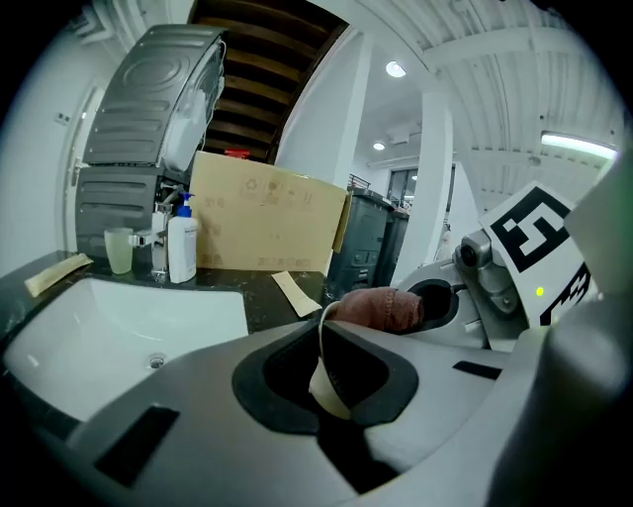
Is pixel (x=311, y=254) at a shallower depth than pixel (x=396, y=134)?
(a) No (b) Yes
(b) Yes
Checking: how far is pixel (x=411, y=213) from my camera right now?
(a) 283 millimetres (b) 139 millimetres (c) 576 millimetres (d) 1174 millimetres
(d) 1174 millimetres
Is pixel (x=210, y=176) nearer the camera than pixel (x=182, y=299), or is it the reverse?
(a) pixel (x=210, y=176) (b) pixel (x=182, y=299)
(b) pixel (x=182, y=299)
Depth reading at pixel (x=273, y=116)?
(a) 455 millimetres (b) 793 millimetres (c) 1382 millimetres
(c) 1382 millimetres
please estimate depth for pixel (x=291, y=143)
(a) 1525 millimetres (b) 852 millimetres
(a) 1525 millimetres
